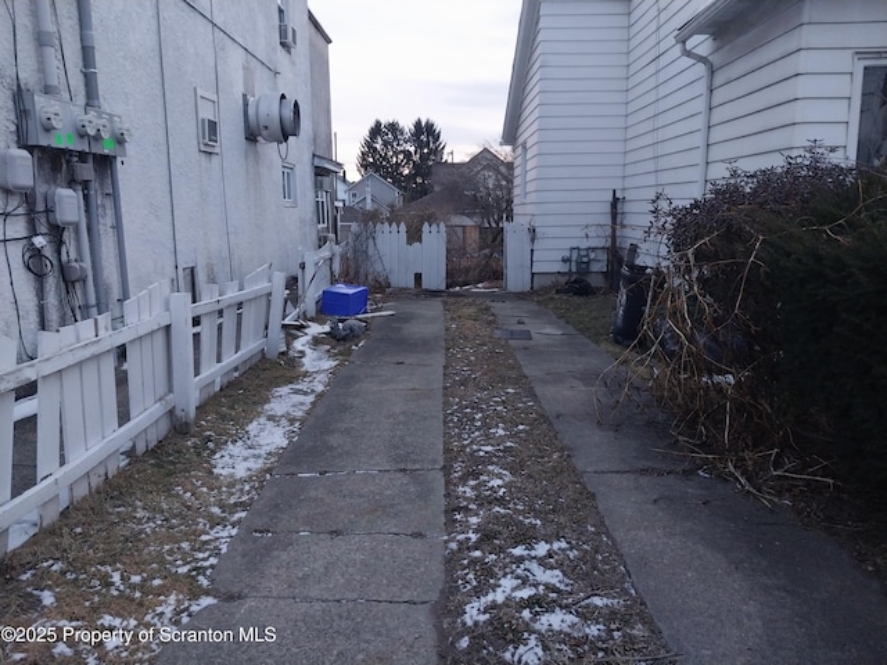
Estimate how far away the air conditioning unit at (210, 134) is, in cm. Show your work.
Opposite edges: (209, 118), (209, 146)
Real span ≈ 37.4 cm
Span in the image = 146 - 118 = 28 px
Focal length ≈ 690 px
Distance from the camera = focal length × real span / span in the image = 690 × 37.4 / 28 = 921.6 cm
